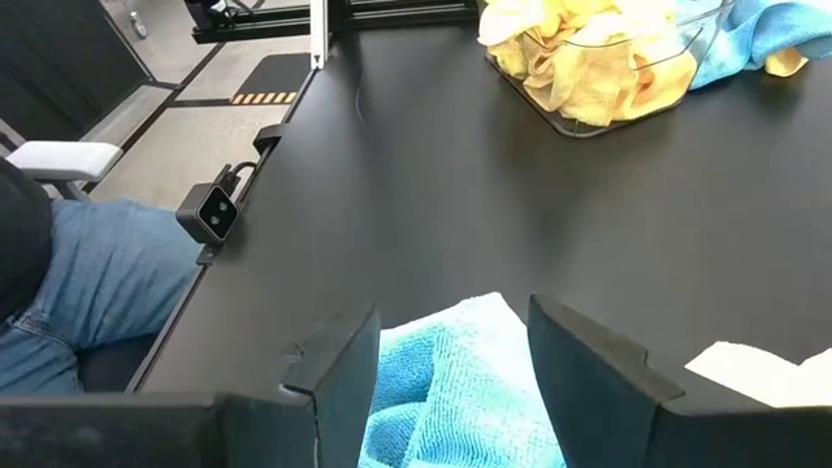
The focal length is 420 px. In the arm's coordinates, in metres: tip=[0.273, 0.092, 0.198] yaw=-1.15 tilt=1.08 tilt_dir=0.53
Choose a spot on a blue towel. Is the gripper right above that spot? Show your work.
Blue towel: pixel (447, 377)
Spot straight below the gripper: (479, 395)
Gap right in the image ≈ -0.012 m
Gap up in the image ≈ 0.008 m
Image right, in the arm's axes = (cos(yaw), sin(yaw)) = (cos(-1.15), sin(-1.15)) = (0.408, -0.913)
Image up, in the arm's axes = (-sin(yaw), cos(yaw)) = (0.913, 0.408)
Move = gap right * image right + gap up * image up = -0.012 * (0.408, -0.913) + 0.008 * (0.913, 0.408) = (0.002, 0.014) m
Target = tip + move = (0.273, 0.092) + (0.002, 0.014) = (0.275, 0.106) m
Distance to move = sqrt(0.002^2 + 0.014^2) = 0.014 m
Lined up (within 0.02 m)? 0.014 < 0.02, so yes
